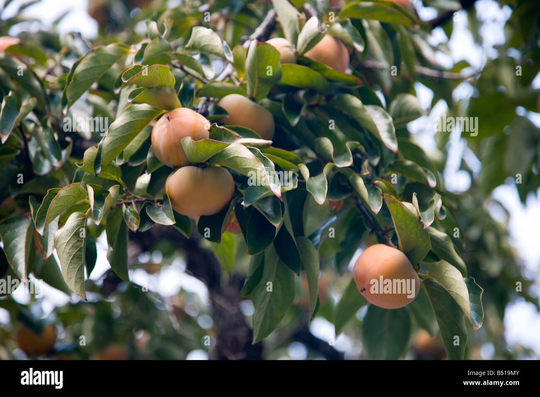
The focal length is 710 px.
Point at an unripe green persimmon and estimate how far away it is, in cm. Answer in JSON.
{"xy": [199, 190], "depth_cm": 71.6}
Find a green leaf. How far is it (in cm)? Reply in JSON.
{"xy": [272, 295], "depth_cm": 81.3}
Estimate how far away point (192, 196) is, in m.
0.717
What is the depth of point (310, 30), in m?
0.821
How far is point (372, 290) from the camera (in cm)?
75.5
